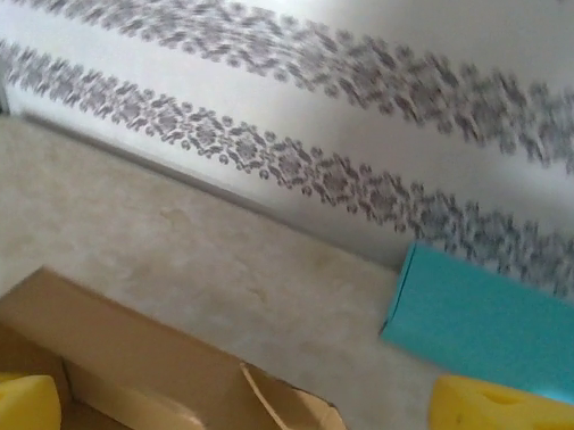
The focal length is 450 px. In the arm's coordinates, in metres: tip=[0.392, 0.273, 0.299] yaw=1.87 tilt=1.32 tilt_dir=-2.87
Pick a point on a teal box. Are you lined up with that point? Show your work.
Teal box: at (463, 316)
Going straight down, the gripper lands: below the image
Gap right in the image ≈ 0.252 m
Gap up in the image ≈ 0.240 m
Image right, in the arm's axes = (cos(yaw), sin(yaw)) = (cos(1.87), sin(1.87)) = (-0.295, 0.956)
Image up, in the arm's axes = (-sin(yaw), cos(yaw)) = (-0.956, -0.295)
Move = gap right * image right + gap up * image up = 0.252 * (-0.295, 0.956) + 0.240 * (-0.956, -0.295) = (-0.304, 0.170) m
Target = tip + move = (0.392, 0.273) + (-0.304, 0.170) = (0.088, 0.443) m
Distance to move = sqrt((-0.304)^2 + 0.170^2) = 0.348 m
Lined up (within 0.02 m)? 0.348 >= 0.02, so no
